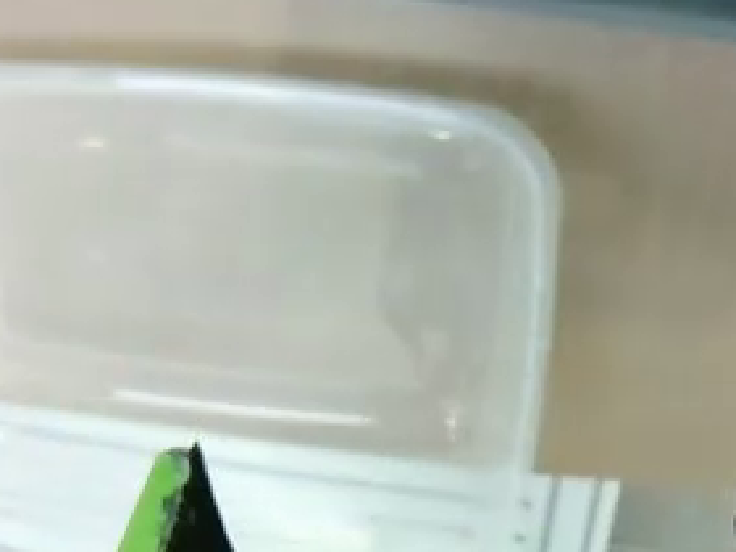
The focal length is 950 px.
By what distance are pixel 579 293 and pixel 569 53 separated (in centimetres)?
11.4

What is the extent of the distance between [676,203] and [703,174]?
0.018 meters

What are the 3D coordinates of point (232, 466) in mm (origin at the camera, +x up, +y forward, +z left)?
(-102, 505, 73)

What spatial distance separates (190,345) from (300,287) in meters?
0.068

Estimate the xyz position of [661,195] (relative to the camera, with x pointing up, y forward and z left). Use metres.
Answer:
(0.037, 0.429, -0.136)

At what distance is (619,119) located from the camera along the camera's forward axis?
1.380 feet

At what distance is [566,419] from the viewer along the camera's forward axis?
47.1cm

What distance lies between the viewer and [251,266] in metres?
0.467

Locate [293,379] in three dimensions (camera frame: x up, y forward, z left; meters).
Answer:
(-0.053, 0.484, 0.038)

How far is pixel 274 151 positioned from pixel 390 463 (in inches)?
6.76

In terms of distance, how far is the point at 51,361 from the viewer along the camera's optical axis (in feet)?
1.643

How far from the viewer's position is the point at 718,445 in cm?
46.6

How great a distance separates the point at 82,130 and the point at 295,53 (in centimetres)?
11.5

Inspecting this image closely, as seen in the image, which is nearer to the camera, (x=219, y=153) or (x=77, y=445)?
(x=219, y=153)

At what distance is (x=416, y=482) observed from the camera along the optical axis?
49.3 cm

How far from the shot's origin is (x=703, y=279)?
0.440 meters

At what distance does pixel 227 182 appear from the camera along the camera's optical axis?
455mm

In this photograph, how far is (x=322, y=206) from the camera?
17.81 inches

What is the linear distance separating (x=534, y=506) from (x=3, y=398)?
0.363 metres
